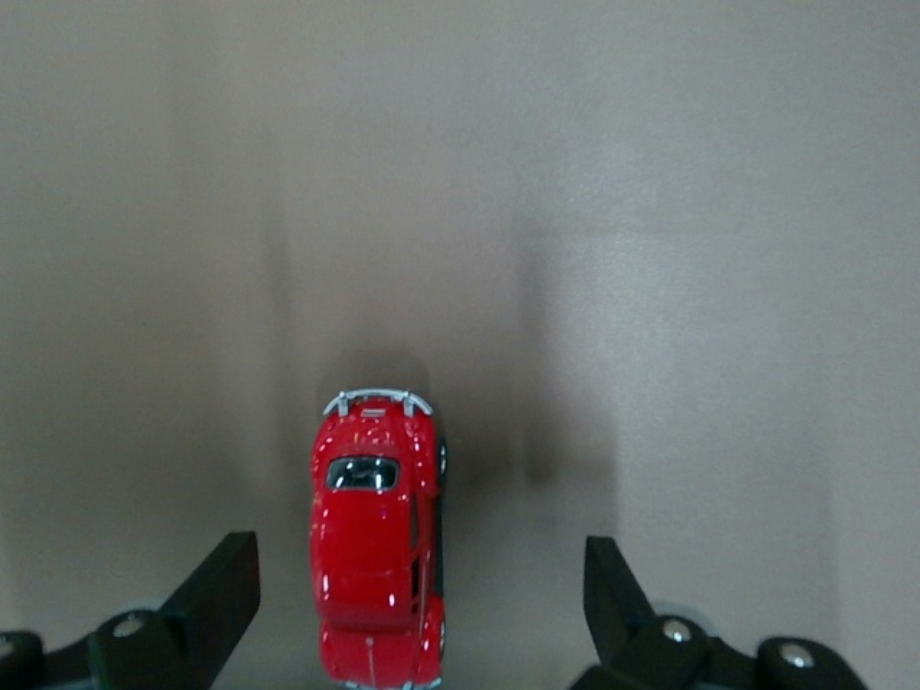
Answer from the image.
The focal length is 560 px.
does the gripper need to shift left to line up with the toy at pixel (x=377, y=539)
Yep
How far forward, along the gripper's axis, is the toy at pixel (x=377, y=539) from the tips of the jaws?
The toy at pixel (x=377, y=539): 7 mm.
